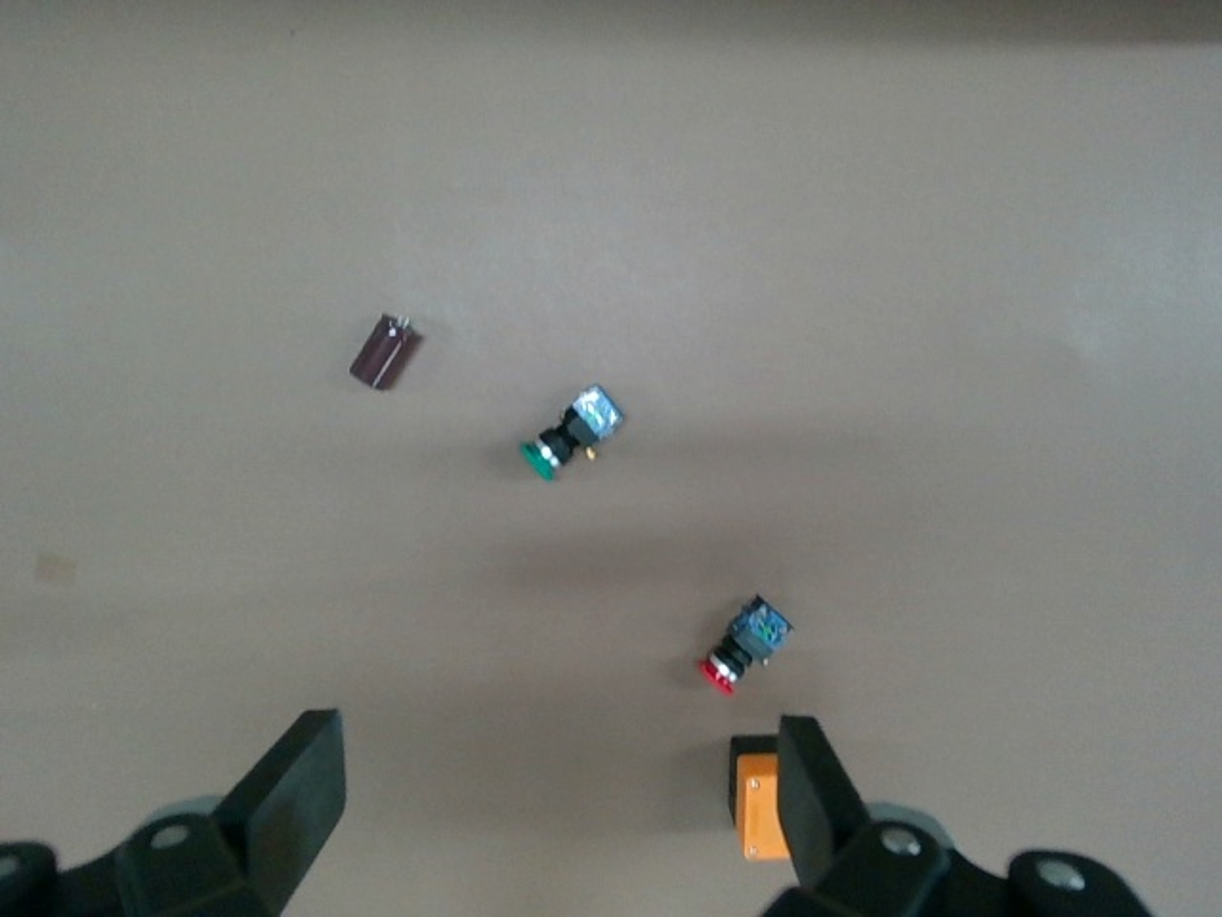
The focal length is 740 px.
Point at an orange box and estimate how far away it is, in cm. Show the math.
Location: (758, 807)
Edge pixels: (751, 752), (765, 860)
Apparent span = sqrt((765 - 751)^2 + (860 - 752)^2) = 109 px
Physical span: about 8.2 cm
Distance = focal length * physical span / apparent span = 740 * 8.2 / 109 = 55.7 cm
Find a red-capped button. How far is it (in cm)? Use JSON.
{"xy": [745, 640], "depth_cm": 58.6}
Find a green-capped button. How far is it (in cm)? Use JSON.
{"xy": [569, 432], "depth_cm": 55.7}
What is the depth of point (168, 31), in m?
0.52
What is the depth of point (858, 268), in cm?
57.1
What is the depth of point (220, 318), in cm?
55.5
